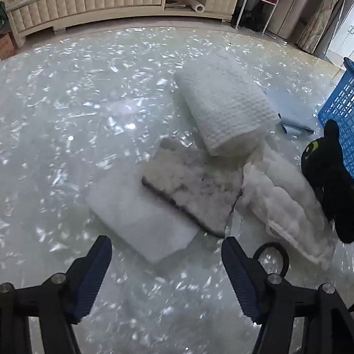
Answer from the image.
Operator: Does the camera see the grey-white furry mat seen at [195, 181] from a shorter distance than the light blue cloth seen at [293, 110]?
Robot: yep
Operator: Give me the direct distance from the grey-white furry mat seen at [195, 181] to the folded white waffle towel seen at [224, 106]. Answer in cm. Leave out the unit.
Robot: 8.5
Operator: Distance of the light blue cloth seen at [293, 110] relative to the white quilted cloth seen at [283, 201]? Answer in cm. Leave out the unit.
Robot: 18.7
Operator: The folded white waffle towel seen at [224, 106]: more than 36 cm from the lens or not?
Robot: nope
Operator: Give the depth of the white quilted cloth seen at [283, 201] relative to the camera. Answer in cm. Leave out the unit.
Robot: 18.6
